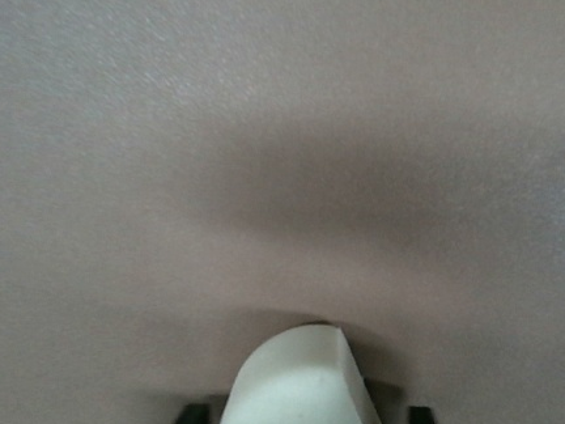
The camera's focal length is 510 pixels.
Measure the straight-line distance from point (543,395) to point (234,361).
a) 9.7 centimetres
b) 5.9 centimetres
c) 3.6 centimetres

a)

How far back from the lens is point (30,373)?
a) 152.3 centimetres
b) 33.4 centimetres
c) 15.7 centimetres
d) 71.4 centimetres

c)

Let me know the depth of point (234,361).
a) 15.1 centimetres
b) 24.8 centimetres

a)

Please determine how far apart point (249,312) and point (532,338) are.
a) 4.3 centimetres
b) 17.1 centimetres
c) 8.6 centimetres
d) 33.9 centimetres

c)

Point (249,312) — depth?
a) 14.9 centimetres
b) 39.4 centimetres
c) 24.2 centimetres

a)

